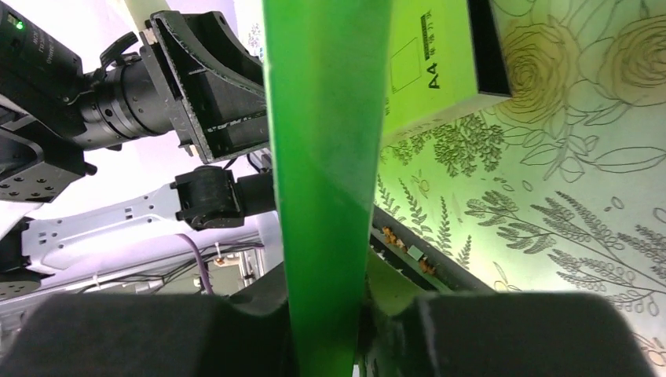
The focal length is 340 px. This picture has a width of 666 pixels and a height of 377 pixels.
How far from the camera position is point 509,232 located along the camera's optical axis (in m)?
0.162

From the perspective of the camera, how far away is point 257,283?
0.085 meters

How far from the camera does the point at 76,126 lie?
0.835ft

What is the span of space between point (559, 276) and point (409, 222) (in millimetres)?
106

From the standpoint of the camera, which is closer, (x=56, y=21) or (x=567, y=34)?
(x=567, y=34)

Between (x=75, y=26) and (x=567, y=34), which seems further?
(x=75, y=26)

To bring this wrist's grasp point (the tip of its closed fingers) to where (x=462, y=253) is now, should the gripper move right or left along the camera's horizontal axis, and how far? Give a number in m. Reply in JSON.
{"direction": "right", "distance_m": 0.074}

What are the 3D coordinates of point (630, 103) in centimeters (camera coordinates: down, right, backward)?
(-2.9, 9.5, -10.8)

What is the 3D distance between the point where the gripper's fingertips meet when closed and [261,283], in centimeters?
6.7

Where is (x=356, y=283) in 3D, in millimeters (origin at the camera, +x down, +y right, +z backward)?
(19, 4, -72)

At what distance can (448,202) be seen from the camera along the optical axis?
0.645 ft

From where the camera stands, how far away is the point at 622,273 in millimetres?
120

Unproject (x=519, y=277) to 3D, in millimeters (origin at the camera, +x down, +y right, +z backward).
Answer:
(41, 88, -161)

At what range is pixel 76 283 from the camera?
733mm

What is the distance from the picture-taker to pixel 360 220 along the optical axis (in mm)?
63

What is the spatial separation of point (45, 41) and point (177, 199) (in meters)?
0.271

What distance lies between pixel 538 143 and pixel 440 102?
0.148 feet

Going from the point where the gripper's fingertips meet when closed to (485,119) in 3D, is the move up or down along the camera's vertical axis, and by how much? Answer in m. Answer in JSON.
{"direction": "up", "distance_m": 0.053}

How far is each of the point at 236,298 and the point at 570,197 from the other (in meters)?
0.129

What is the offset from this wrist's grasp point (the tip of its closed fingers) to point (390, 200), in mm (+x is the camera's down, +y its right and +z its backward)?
(-12, 42, -107)

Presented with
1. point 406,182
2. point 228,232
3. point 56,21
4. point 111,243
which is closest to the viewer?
point 406,182

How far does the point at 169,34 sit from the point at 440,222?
20.6cm

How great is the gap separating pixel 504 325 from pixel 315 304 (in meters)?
0.047

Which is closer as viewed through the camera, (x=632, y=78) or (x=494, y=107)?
(x=632, y=78)

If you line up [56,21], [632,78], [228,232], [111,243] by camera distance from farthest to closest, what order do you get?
[228,232] → [56,21] → [111,243] → [632,78]

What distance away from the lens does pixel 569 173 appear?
130 millimetres

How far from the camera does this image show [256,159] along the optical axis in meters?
0.655
